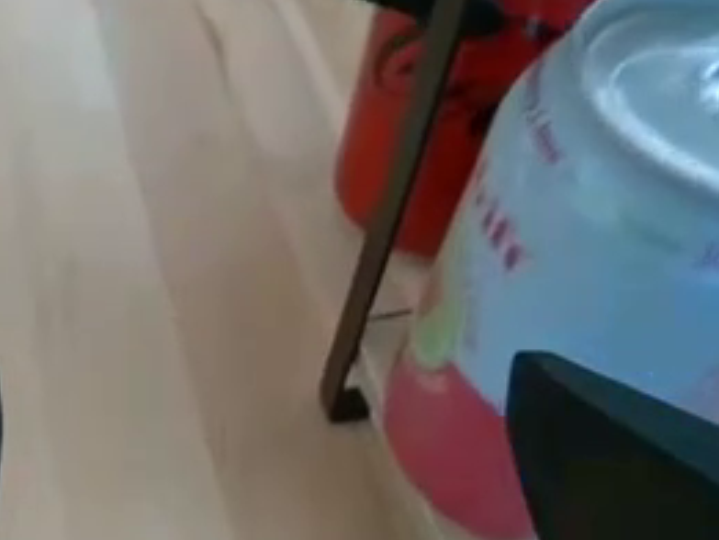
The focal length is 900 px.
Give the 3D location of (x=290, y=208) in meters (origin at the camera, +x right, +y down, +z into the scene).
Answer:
(-0.027, -0.023, 0.337)

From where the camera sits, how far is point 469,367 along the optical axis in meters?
0.188

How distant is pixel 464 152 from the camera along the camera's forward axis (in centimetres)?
27.9

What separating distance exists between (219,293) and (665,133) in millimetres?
192

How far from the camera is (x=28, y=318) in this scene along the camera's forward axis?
0.937 ft

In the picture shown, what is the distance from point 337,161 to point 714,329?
20.4 cm

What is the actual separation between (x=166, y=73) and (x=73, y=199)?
8.0 cm

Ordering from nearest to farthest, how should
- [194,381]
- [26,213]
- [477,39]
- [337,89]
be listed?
[477,39] < [194,381] < [26,213] < [337,89]

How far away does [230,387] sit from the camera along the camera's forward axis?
28.8 centimetres

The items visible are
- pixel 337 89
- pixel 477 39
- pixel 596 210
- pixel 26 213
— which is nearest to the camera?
pixel 596 210

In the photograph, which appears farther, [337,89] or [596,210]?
[337,89]

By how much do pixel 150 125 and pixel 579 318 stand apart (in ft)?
0.770

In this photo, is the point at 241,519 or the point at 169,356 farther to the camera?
the point at 169,356

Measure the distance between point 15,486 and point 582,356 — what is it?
172 millimetres

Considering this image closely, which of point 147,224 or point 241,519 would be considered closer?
point 241,519

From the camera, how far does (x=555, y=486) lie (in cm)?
10.1

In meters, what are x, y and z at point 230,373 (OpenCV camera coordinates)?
(-0.043, 0.034, 0.291)

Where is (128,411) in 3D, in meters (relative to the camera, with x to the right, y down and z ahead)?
(-0.073, 0.045, 0.274)

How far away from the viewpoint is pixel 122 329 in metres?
0.291

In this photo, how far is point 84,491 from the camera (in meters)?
0.256

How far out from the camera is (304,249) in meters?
0.327

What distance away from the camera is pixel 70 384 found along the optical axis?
0.275 meters

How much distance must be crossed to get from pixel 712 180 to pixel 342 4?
12.04 inches
